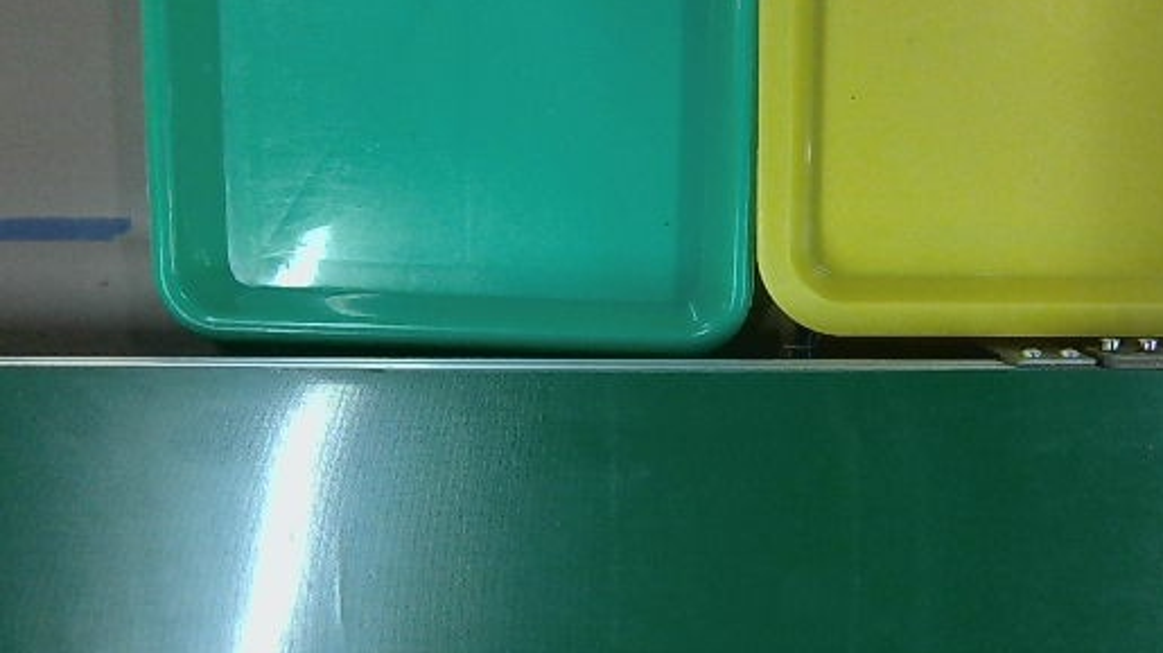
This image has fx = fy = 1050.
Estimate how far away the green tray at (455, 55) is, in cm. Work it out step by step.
Actual size: about 25.0 cm
Edge pixels: (147, 89), (755, 89)
Apparent size = 755 - 147 = 608 px
Depth = focal length * actual size / apparent size = 1050 * 25.0 / 608 = 43.2 cm
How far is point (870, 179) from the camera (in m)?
0.460
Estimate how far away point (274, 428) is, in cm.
40.6
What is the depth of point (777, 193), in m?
0.432
